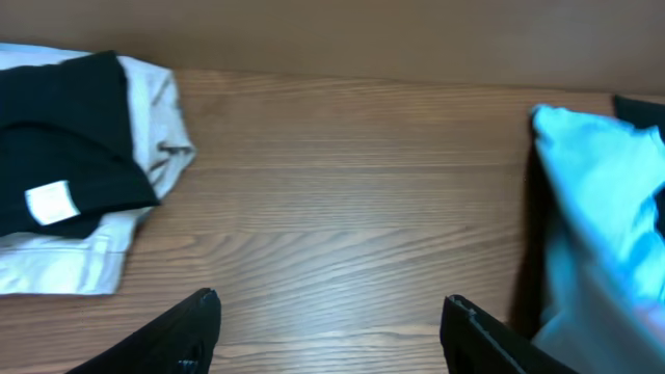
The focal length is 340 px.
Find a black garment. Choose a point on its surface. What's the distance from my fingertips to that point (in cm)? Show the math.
Where the fingertips would meet: at (330, 307), depth ≈ 9.5 cm
Black garment: at (65, 126), depth ≈ 30.0 cm
Ahead = object depth - fingertip depth = 30.0 - 9.5 = 20.5 cm
Right of the fingertips ≈ -24.0 cm
Down from the fingertips ≈ -8.9 cm
Straight-line distance = sqrt(ahead^2 + right^2 + down^2) = sqrt(20.5^2 + (-24.0)^2 + (-8.9)^2) = 32.8 cm
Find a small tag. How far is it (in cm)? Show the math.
Location: (52, 207)
Edge pixels: (45, 185), (57, 222)
Span in the image = sqrt((57 - 45)^2 + (222 - 185)^2) = 39 px
Actual span ≈ 3.2 cm
Depth = focal length * actual span / span in the image = 340 * 3.2 / 39 = 27.9 cm
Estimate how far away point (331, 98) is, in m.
0.520
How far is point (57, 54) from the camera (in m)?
0.400
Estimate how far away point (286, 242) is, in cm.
41.7
